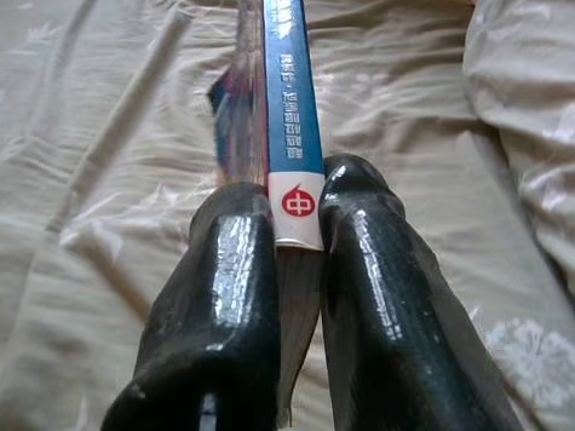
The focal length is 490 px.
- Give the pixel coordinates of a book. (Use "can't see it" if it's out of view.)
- (279, 62)
